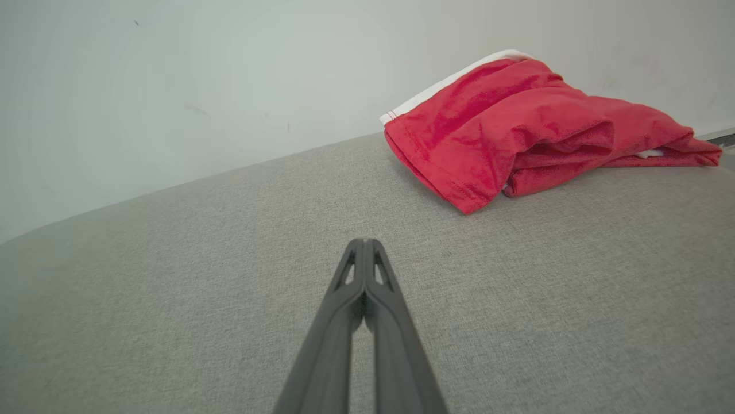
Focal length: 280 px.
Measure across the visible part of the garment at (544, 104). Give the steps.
Actual size ≈ 11.4 cm
Edge pixels: (535, 59), (560, 184)
Size in the image = sqrt((560 - 535)^2 + (184 - 59)^2) = 127 px
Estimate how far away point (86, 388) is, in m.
0.19
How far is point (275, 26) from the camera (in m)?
0.49
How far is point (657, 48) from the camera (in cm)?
57.5
